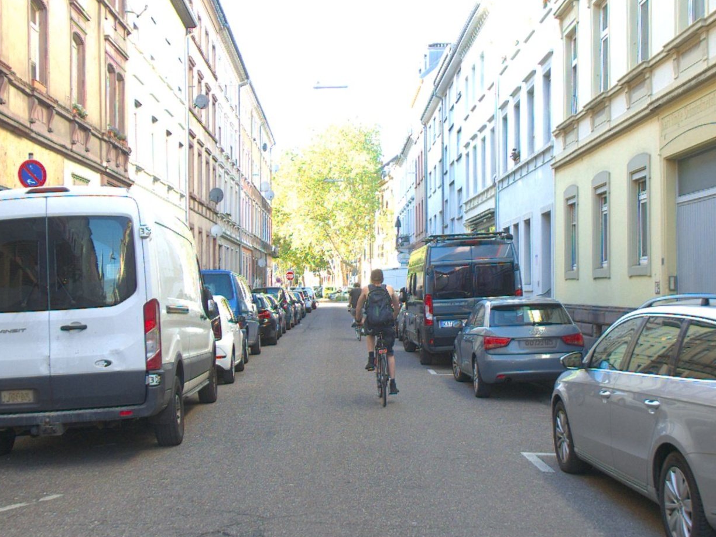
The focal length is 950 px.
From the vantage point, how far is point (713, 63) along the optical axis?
14.5m

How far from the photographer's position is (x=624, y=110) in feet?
62.8

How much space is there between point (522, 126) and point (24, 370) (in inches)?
908

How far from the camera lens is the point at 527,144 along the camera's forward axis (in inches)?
1131

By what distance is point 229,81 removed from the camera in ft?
176

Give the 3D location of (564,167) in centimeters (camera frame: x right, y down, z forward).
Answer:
(529, -245, 2416)

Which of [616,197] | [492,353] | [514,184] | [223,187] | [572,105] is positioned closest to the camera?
[492,353]

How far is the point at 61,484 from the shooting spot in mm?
7877

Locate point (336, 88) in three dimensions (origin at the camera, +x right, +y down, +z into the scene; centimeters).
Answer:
(-83, -654, 3621)

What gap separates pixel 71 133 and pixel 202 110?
1942 cm

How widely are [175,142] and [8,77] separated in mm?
18838

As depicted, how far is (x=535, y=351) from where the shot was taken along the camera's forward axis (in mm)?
13597

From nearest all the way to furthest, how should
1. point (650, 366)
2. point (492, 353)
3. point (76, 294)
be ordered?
point (650, 366) < point (76, 294) < point (492, 353)

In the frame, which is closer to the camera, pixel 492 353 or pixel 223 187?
pixel 492 353

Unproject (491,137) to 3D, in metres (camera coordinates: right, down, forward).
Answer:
(4.98, -4.64, 35.36)

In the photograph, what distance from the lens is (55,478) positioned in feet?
27.2

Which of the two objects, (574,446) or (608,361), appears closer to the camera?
(608,361)

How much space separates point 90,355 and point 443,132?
43083 mm

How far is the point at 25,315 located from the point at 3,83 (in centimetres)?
968

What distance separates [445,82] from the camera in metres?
47.9

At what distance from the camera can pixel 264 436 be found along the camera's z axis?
33.1ft

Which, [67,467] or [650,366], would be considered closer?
[650,366]

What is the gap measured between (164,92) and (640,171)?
2033 cm
